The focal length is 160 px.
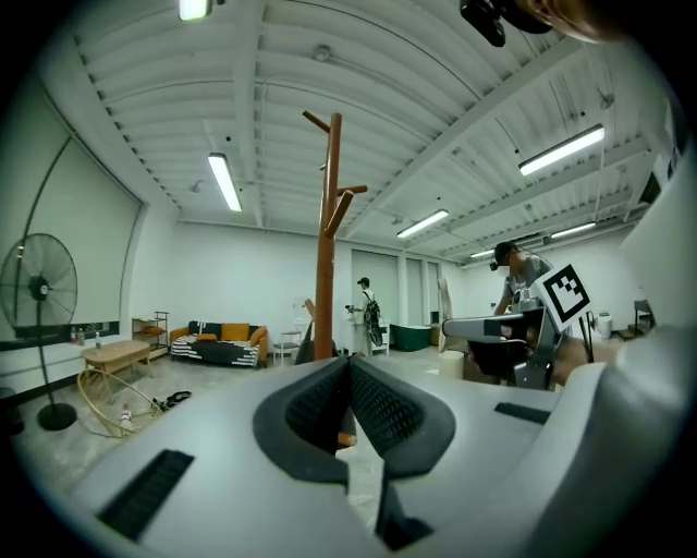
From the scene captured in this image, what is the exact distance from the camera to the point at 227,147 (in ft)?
5.67

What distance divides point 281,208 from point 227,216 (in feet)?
5.40

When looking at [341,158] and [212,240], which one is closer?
[341,158]

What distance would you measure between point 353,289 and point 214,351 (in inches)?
152.53

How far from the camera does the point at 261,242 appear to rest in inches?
162.43

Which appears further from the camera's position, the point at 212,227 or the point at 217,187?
the point at 212,227

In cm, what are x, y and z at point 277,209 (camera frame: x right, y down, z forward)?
(-171.7, -163.4, 358.9)

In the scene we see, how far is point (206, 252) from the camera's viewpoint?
3.52 metres

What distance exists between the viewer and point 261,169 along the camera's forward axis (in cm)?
229.4

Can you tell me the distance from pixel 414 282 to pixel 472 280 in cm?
269.5

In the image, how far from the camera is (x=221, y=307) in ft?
11.53

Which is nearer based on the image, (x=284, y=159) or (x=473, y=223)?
(x=284, y=159)

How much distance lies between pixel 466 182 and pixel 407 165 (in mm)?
1254

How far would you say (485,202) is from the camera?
9.540 ft

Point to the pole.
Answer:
[327,242]

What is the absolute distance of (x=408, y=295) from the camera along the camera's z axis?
5598 millimetres

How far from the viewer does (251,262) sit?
395.0cm

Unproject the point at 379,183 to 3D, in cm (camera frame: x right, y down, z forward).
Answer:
(55.7, -173.9, 276.4)
